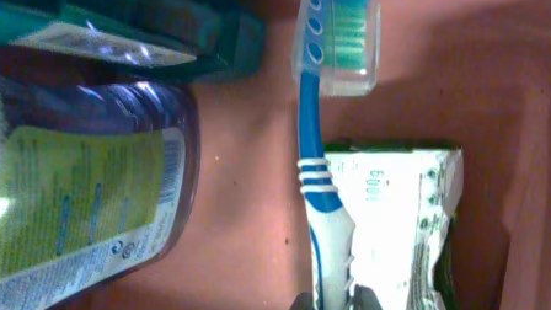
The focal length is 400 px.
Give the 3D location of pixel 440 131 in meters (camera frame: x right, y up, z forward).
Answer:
(0.066, 0.010, 0.153)

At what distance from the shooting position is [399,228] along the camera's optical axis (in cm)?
12.9

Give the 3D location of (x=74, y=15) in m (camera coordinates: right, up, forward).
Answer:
(-0.043, 0.030, 0.092)

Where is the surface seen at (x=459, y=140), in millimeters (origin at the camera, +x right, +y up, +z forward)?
(73, 6, 151)

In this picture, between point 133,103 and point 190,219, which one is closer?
point 133,103

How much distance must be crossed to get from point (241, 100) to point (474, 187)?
104 millimetres

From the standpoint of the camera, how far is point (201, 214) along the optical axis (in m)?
0.192

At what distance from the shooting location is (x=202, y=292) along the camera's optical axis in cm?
19.5

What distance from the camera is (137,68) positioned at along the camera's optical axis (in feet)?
0.508

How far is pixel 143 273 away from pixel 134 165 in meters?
0.084

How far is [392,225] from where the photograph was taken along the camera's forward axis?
130 mm

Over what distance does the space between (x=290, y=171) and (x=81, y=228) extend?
0.083 m

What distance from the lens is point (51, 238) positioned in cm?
11.9

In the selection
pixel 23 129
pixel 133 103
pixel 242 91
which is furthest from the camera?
pixel 242 91

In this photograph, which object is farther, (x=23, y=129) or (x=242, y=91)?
(x=242, y=91)

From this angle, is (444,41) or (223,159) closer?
(444,41)

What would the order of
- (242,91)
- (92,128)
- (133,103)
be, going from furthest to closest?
(242,91)
(133,103)
(92,128)

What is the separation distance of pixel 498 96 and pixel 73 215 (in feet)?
0.498

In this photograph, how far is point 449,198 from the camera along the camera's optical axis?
0.127 metres

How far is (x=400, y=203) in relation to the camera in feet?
0.422

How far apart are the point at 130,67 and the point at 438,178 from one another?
116mm

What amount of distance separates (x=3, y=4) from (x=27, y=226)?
5.9cm

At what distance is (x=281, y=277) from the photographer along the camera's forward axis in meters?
0.181
